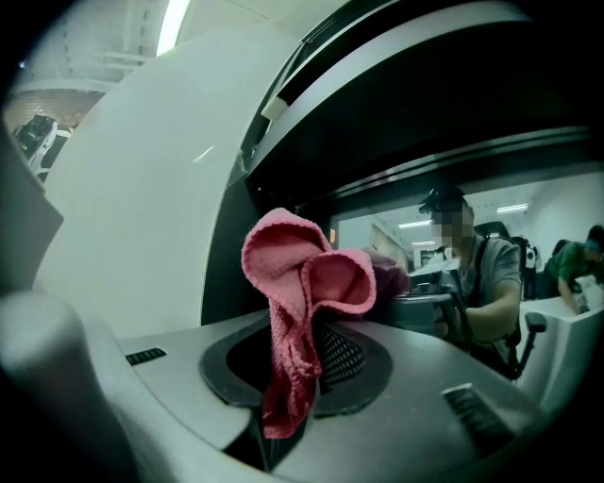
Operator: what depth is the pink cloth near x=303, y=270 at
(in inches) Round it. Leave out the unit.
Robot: 4
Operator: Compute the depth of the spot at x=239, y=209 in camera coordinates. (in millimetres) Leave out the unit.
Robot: 149
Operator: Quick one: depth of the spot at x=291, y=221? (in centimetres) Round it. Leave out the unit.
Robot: 9
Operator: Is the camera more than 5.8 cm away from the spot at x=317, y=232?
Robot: yes
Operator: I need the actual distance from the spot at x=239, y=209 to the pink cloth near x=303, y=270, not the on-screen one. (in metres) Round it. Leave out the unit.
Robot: 0.11
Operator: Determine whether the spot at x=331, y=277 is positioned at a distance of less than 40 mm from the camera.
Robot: no
